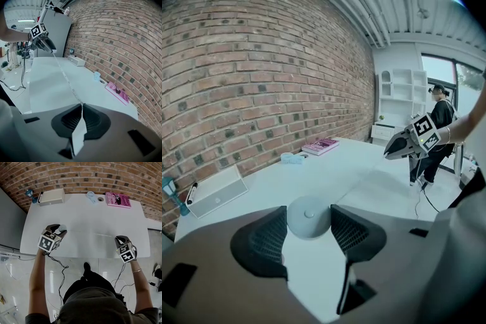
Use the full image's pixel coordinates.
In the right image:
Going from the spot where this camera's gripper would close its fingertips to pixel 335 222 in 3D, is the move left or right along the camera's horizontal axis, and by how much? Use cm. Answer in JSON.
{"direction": "right", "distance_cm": 2.3}

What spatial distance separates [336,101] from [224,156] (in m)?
0.947

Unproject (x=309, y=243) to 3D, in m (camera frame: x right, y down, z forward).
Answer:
(-0.026, 0.188, 0.181)

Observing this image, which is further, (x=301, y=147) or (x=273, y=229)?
(x=301, y=147)

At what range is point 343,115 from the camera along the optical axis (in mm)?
985

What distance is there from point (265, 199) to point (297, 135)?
0.432 meters

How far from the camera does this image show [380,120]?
2.047 meters

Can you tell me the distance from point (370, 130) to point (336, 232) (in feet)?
7.797

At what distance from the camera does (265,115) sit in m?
0.384

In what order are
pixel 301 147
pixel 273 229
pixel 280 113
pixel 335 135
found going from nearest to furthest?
pixel 273 229 < pixel 280 113 < pixel 301 147 < pixel 335 135

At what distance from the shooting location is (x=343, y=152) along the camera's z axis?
61.1 cm

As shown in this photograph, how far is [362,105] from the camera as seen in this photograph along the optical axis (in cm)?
136.0

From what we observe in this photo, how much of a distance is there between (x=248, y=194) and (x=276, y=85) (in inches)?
21.12

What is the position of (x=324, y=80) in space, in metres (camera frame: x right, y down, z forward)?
(0.030, -0.637, 0.619)

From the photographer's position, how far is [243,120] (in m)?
0.312

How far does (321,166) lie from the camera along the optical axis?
18.46 inches

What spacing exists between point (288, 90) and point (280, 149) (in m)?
0.349

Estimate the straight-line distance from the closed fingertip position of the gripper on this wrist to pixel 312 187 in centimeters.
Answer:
23.9

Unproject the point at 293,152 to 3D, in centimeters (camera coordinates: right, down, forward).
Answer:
(-19.9, -6.1, 59.9)

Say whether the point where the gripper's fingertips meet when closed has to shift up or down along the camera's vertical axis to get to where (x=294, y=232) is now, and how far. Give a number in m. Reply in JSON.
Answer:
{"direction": "down", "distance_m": 0.019}

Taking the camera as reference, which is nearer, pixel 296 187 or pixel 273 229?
pixel 273 229

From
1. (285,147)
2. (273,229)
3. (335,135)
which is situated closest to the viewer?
(273,229)

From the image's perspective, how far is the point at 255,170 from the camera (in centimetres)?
42.2

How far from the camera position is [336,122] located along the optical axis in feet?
2.978

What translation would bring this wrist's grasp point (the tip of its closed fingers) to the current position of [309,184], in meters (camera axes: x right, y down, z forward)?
(-0.042, 0.035, 0.247)

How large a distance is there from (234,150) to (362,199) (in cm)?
55.1

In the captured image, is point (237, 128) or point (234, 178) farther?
point (237, 128)
